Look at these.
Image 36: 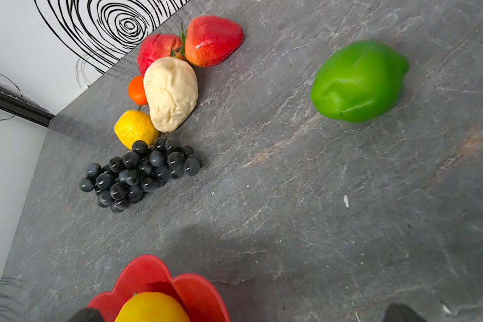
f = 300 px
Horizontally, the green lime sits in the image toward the right.
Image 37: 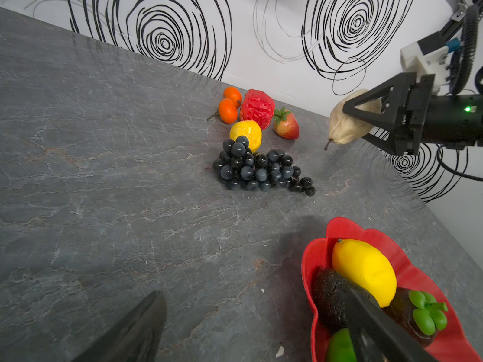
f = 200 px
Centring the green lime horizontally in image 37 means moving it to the left.
